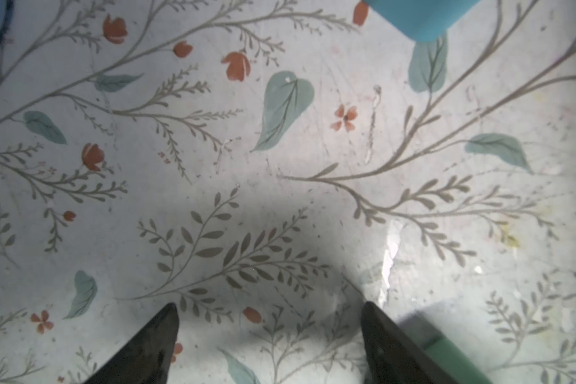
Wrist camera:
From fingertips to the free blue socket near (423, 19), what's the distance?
roughly 121 millimetres
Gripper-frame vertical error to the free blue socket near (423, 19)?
up 104 millimetres
